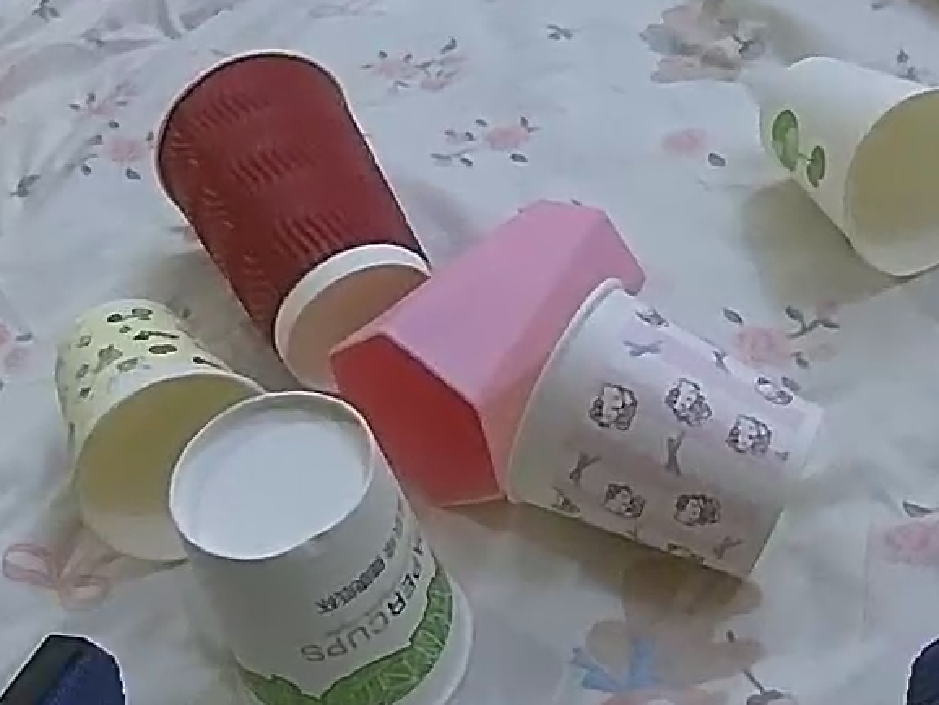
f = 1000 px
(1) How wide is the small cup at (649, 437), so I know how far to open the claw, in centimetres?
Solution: About 7.1 centimetres
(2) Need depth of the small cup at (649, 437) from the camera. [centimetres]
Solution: About 25.6 centimetres
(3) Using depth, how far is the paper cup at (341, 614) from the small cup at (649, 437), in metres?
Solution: About 0.089 metres
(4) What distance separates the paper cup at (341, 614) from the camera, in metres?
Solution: About 0.228 metres
